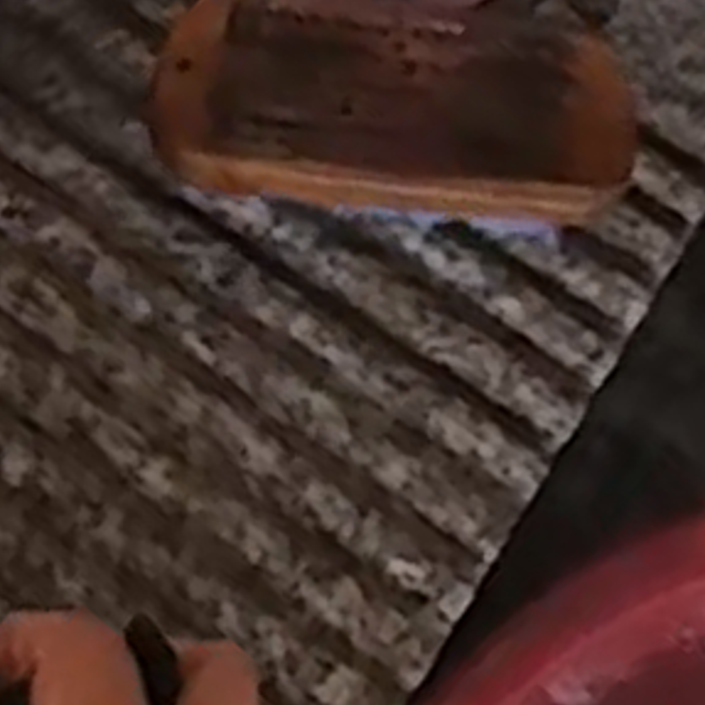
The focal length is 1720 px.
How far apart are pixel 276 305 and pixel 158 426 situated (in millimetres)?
47

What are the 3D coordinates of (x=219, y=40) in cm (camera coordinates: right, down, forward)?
(-3.6, -8.6, 47.0)

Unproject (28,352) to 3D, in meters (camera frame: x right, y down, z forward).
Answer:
(-0.090, 0.000, 0.473)

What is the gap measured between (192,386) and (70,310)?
41 mm

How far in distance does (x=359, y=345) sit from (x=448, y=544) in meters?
0.059

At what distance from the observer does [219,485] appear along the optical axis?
1.529 ft

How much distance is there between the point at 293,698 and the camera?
454mm

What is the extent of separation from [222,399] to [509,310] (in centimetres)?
8.6

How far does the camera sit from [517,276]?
496mm

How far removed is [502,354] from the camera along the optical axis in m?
0.485

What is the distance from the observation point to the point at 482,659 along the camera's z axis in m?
0.482

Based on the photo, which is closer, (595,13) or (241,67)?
(241,67)

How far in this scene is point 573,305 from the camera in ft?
1.634

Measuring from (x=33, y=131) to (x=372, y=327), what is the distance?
113mm

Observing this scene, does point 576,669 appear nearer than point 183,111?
No

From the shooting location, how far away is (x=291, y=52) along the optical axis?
1.538ft

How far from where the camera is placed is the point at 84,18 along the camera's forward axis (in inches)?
19.73

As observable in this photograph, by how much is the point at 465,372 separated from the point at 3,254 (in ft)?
0.437

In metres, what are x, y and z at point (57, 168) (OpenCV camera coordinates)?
(-0.085, -0.053, 0.489)

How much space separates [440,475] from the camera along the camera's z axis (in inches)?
18.69

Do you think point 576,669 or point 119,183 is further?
point 576,669
